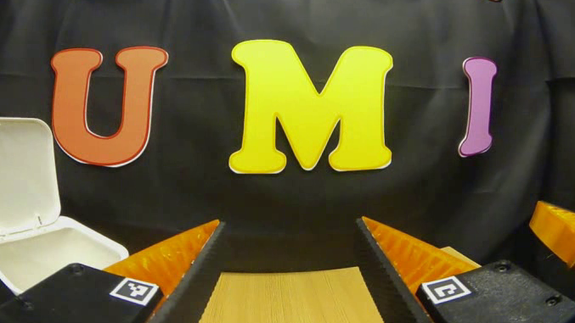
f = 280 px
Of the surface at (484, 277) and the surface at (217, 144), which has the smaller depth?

surface at (484, 277)

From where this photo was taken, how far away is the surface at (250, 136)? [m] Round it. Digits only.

0.52

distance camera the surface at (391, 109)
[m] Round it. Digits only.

0.54

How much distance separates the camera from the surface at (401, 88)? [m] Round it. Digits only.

0.53

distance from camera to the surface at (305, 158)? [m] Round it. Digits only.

0.53

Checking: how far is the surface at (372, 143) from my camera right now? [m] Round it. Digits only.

0.54

